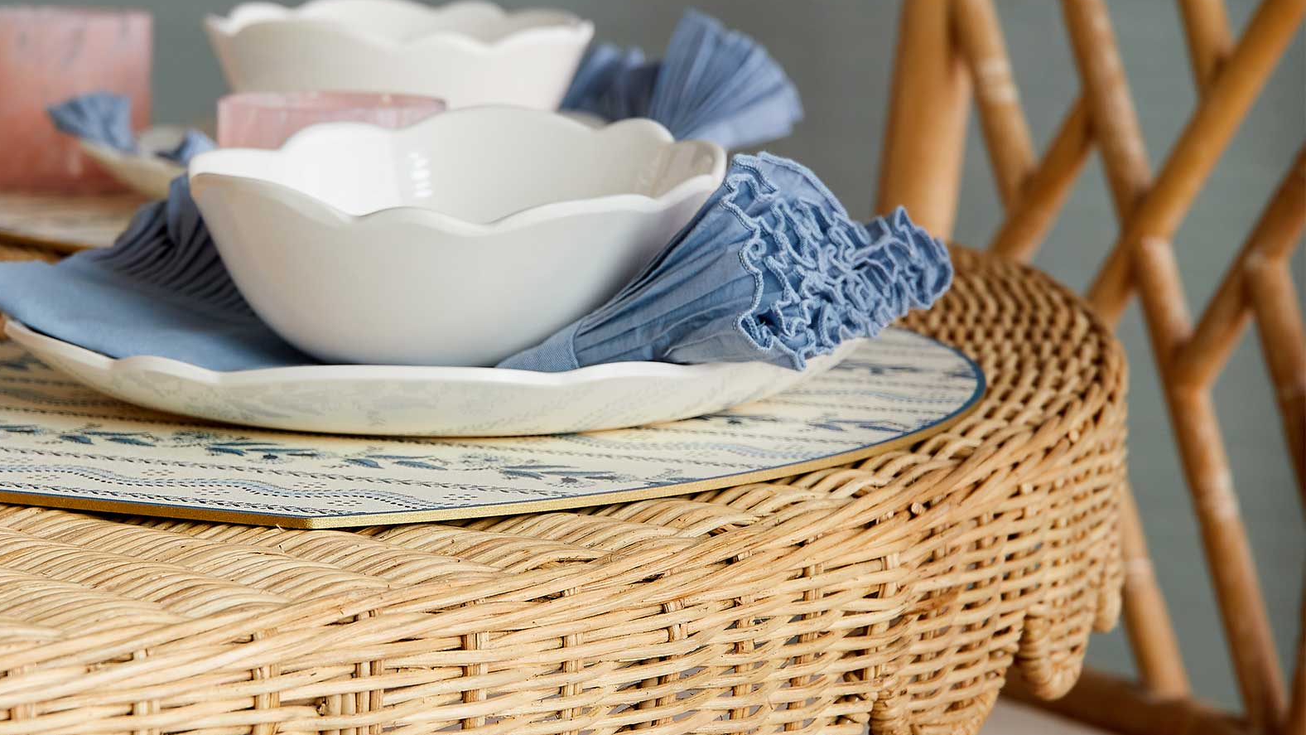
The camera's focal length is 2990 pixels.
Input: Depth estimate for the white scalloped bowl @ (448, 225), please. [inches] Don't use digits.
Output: Thirty-five inches.
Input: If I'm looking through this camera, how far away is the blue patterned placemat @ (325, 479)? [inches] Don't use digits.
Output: Thirty-five inches.
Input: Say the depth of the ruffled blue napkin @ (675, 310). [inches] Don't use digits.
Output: Thirty-six inches.
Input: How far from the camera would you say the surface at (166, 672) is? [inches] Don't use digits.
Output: Thirty inches.
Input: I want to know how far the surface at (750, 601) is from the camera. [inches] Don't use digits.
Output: Thirty-three inches.
